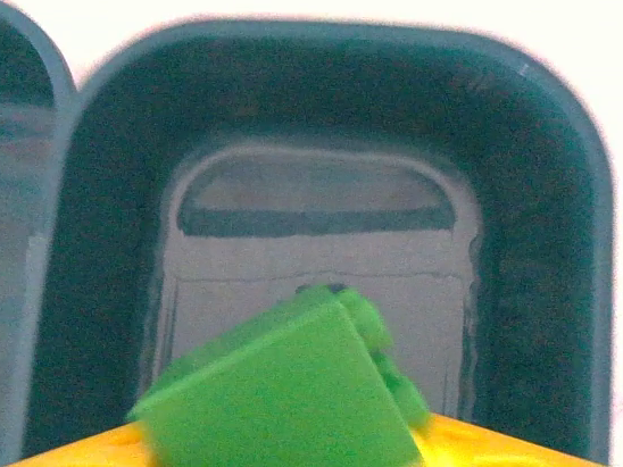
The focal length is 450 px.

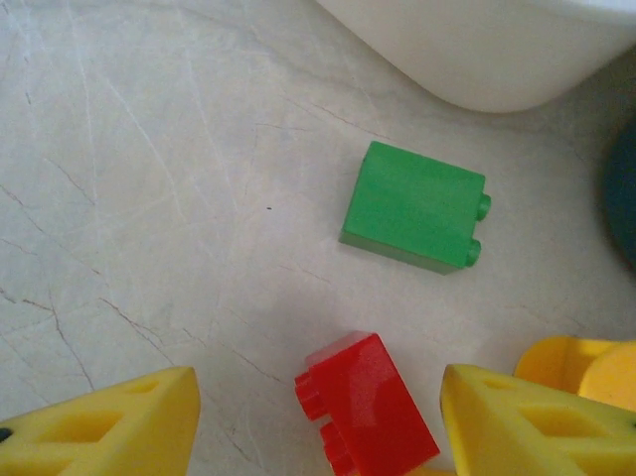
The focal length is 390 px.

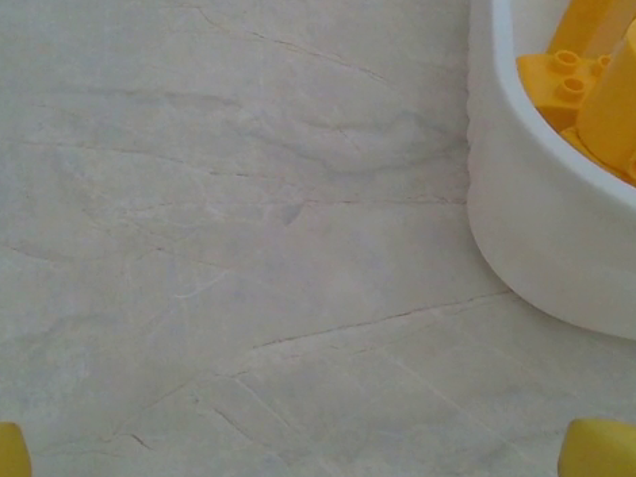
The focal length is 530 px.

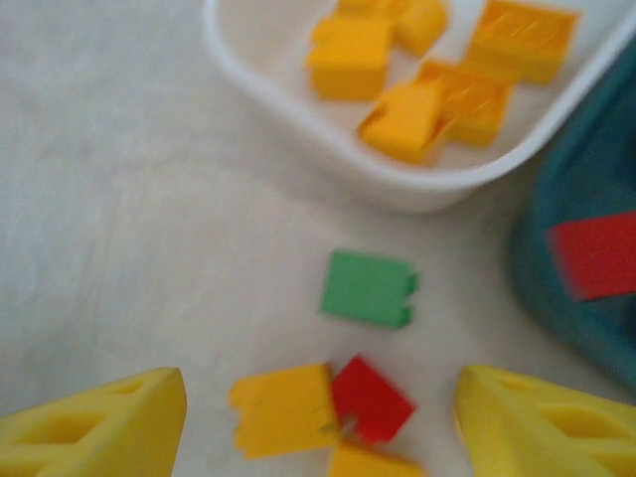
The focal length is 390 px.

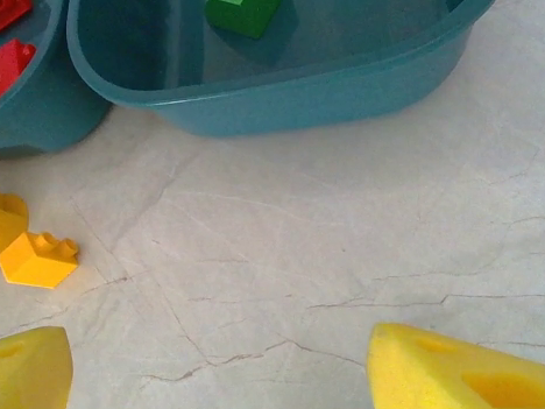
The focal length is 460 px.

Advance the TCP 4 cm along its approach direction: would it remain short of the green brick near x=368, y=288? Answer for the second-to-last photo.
yep

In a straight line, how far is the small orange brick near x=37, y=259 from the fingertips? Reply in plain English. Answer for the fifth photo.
I'd put it at 14.1 cm.

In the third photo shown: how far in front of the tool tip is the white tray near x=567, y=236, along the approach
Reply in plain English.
4.8 cm in the pointing direction.

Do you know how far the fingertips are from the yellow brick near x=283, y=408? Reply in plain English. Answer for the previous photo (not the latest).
The gap is 7.4 cm.

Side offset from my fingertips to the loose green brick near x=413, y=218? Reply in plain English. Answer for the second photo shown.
About 2.9 cm right.

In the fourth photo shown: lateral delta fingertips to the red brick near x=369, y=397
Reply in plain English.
Approximately 2.1 cm right.

